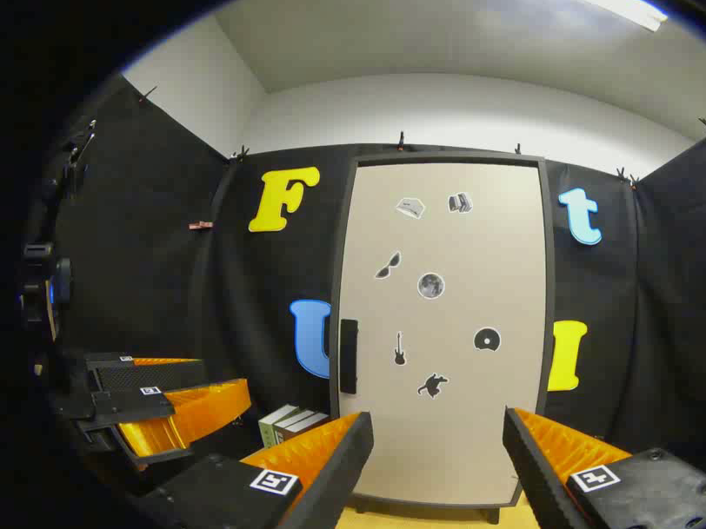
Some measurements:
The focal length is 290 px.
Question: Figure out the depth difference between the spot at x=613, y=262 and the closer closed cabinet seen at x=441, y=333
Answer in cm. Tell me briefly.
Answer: Just about 30.0 cm.

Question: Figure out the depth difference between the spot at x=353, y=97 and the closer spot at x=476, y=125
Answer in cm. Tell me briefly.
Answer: Just about 23.3 cm.

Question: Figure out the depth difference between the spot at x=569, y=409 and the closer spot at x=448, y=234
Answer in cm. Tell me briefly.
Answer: Just about 22.7 cm.

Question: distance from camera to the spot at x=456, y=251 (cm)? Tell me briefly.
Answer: Roughly 41.3 cm.

